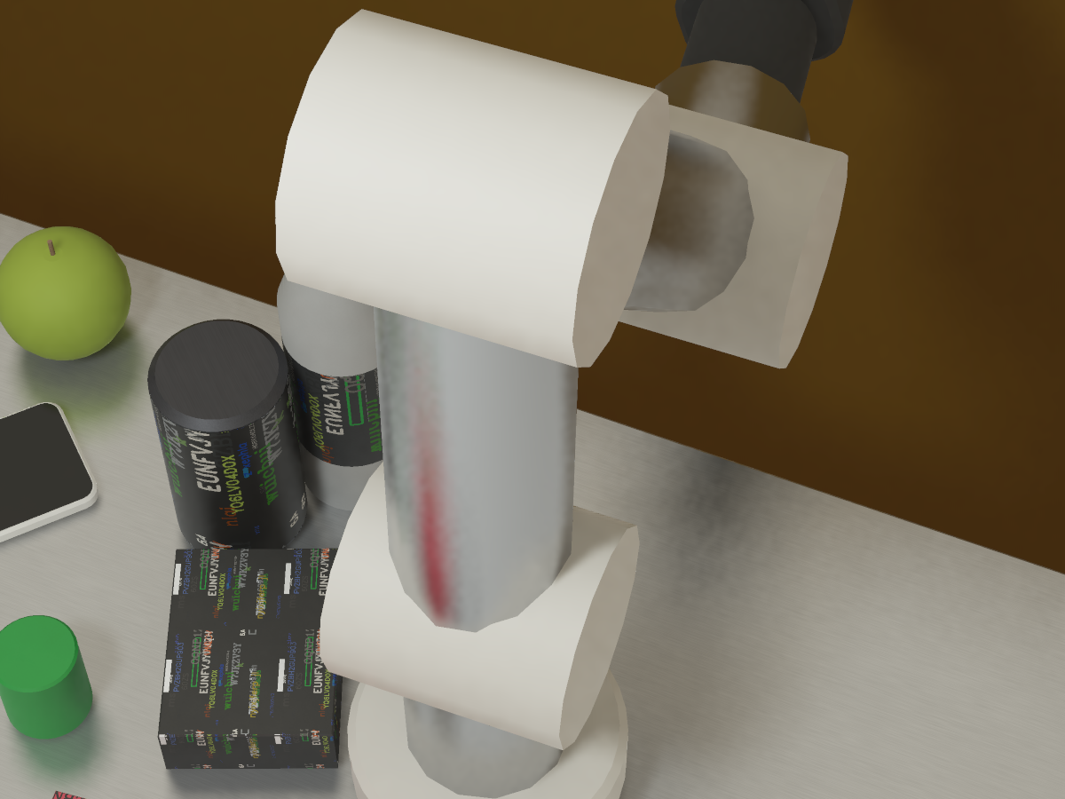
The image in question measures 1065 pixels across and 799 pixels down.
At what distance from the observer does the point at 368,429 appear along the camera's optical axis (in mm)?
1208

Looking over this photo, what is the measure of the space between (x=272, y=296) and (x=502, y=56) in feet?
3.680

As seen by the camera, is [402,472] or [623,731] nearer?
[402,472]

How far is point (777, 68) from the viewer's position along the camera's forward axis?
3.727 feet

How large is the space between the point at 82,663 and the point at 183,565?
70mm

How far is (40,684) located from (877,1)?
63.2 centimetres

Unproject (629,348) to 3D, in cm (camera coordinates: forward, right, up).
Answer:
(180.5, 7.1, 3.7)

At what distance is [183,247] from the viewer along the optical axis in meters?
1.940

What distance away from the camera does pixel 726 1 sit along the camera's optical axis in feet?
3.818

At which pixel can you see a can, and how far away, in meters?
(229, 436), 1.153 meters

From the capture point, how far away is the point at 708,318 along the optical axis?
106.5cm

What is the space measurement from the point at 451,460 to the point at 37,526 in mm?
400

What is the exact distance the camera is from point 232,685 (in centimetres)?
116.7

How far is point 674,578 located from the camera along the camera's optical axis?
1239 millimetres

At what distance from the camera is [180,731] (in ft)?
3.782

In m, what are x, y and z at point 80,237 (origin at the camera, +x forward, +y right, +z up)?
(1.292, -0.235, 0.084)

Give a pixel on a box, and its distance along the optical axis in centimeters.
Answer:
(248, 662), 117.4 centimeters

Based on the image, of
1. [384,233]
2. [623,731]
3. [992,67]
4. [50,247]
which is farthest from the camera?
[992,67]

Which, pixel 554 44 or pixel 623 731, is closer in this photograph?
pixel 623 731
